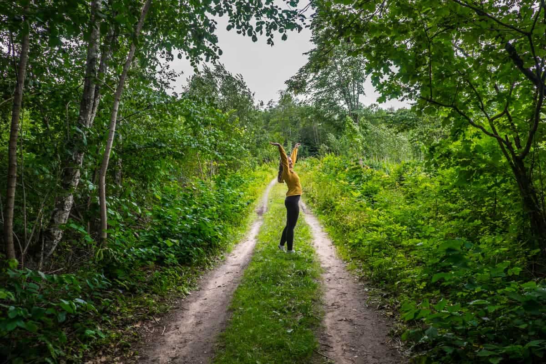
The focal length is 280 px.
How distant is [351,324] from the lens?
13.3 ft

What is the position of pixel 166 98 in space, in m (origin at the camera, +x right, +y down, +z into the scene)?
(-2.17, -1.69, 5.70)

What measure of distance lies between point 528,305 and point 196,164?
508 inches

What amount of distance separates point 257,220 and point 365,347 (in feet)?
25.3

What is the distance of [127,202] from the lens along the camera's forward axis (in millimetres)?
5434

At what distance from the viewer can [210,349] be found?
11.8 feet

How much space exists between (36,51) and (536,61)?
6.18 meters

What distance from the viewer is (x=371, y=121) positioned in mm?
36469

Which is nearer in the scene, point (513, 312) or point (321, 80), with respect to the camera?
point (513, 312)

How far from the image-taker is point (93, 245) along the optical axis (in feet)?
14.6

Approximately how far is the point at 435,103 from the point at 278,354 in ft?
11.9

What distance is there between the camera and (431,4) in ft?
9.50

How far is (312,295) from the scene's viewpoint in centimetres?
480

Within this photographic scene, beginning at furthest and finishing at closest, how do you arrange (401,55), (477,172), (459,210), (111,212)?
(459,210) > (111,212) > (477,172) > (401,55)

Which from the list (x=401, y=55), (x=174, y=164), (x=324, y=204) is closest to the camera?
(x=401, y=55)

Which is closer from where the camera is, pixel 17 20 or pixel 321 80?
pixel 17 20

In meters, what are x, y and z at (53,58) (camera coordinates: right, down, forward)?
(-3.42, -1.94, 4.37)

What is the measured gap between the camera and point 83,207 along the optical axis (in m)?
5.25

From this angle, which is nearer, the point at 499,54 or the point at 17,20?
the point at 17,20

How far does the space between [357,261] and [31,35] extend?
6.95 metres

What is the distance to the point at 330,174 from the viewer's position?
52.2 feet

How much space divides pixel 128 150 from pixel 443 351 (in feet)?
19.8

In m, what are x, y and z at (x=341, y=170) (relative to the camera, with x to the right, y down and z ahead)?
(3.82, -0.63, 15.70)
